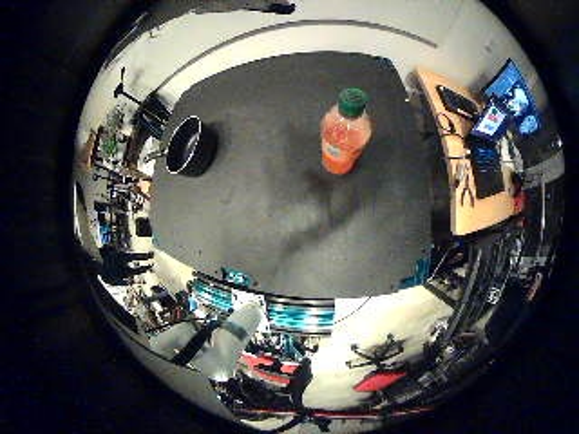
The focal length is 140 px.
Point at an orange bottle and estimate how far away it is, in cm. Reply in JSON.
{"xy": [346, 127], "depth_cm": 16.0}
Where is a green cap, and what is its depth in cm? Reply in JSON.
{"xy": [353, 100], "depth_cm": 12.8}
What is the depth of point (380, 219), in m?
0.313
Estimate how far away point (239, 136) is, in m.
0.386
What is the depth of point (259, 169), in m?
0.360
